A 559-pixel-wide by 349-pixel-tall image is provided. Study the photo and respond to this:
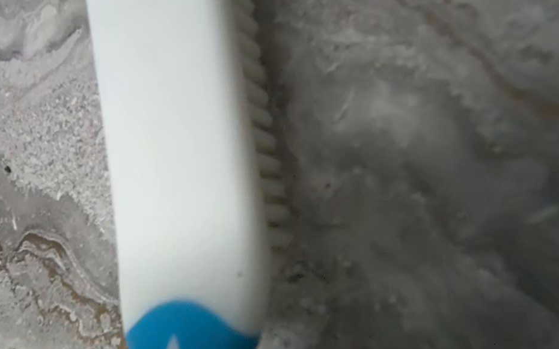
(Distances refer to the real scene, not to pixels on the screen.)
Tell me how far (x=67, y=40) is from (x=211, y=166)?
10.6 centimetres

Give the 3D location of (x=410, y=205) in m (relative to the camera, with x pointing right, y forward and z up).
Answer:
(0.025, 0.092, -0.006)

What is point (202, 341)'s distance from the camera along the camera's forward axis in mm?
69

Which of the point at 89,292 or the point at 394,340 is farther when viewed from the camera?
the point at 89,292

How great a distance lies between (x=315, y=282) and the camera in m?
0.10

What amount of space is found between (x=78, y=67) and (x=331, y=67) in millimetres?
92

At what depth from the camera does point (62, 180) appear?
0.14 meters

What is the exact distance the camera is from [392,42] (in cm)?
9.8

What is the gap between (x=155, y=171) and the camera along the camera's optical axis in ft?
0.26

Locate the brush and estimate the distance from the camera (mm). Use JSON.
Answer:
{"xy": [175, 120], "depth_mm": 80}

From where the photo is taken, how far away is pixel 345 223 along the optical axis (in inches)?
3.78

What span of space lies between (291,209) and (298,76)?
3.0 centimetres

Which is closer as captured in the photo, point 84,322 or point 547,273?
point 547,273

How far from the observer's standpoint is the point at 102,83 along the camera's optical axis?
87 mm

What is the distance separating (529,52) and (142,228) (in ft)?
0.25

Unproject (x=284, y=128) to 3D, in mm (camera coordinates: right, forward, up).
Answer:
(0, 104, 10)

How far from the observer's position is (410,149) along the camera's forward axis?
0.09 metres
